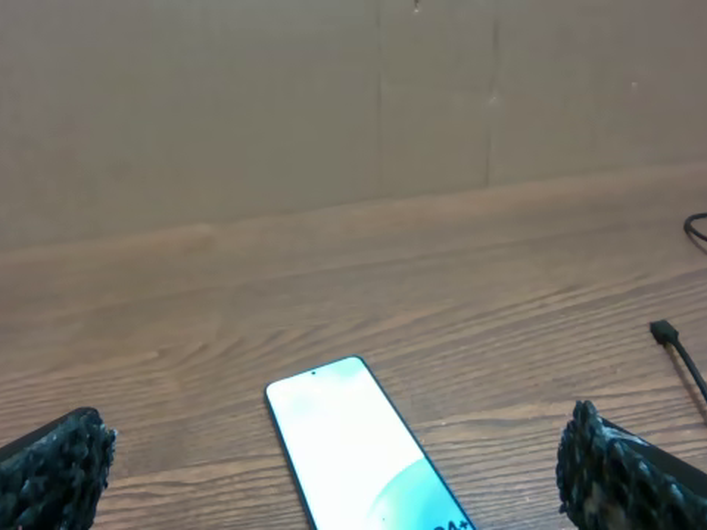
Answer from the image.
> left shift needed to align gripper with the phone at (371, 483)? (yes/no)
no
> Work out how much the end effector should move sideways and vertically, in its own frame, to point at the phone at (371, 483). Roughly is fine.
0.02 m right; 0.15 m down
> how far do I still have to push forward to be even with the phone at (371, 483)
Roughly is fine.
about 0.11 m
